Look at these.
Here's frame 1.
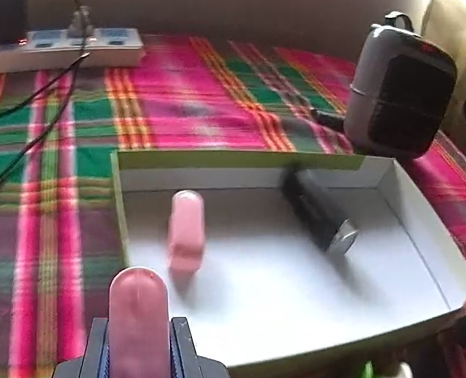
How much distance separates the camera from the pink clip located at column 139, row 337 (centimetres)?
9.8
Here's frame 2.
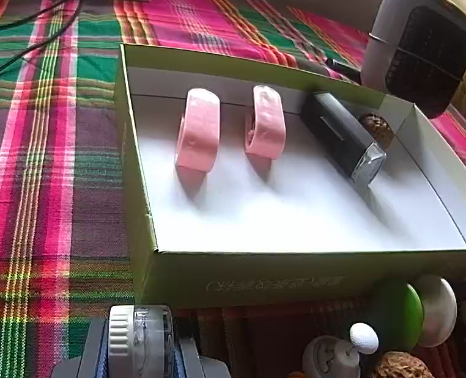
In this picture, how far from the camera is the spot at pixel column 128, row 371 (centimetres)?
9.2
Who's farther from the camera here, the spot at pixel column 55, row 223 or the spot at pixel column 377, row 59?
spot at pixel column 377, row 59
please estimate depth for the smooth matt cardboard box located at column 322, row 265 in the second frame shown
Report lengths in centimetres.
13.2
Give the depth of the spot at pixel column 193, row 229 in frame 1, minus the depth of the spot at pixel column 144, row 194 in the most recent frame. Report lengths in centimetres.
9.1
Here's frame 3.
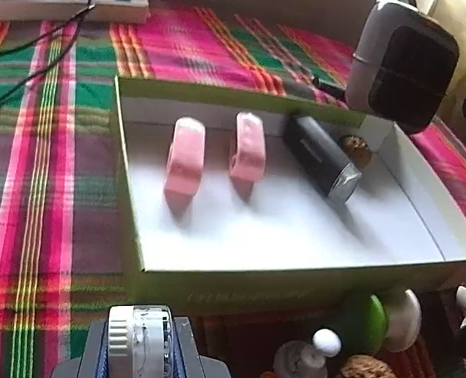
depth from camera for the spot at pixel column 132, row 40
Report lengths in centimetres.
35.6
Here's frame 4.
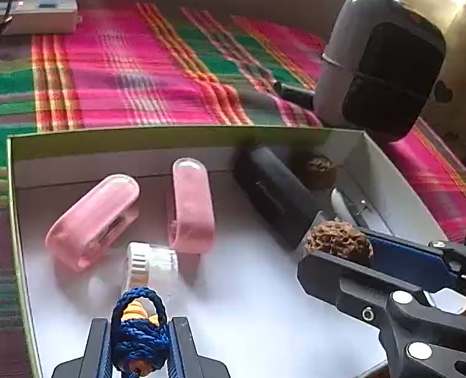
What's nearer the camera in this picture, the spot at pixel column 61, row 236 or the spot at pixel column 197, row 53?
spot at pixel column 61, row 236
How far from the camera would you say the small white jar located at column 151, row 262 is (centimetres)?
13.9
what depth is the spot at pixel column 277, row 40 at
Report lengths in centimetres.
49.5
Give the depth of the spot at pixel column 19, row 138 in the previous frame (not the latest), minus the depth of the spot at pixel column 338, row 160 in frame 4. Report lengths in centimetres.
-7.7
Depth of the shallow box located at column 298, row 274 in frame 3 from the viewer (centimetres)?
15.1
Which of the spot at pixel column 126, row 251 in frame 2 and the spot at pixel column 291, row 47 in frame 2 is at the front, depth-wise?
spot at pixel column 126, row 251 in frame 2
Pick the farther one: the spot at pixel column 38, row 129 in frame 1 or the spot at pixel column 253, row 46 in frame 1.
spot at pixel column 253, row 46 in frame 1
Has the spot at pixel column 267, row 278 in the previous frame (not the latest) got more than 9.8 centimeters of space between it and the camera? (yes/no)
Yes
